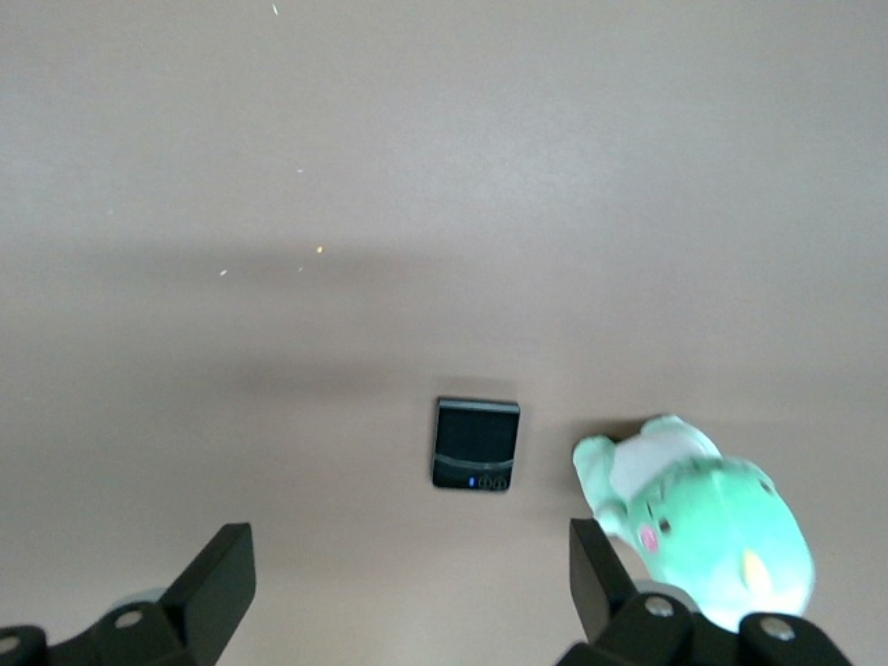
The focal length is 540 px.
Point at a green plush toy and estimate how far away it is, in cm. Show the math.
Position in the image: (704, 516)
Edge pixels: (649, 570), (751, 465)
Apparent size = √((751 − 649)² + (570 − 465)²) = 146 px
Physical size ≈ 9.4 cm
Depth = focal length × physical size ÷ apparent size = 540 × 9.4 ÷ 146 = 34.8 cm
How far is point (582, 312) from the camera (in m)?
0.454
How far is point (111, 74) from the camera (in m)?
0.399
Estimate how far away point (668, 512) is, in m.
0.333
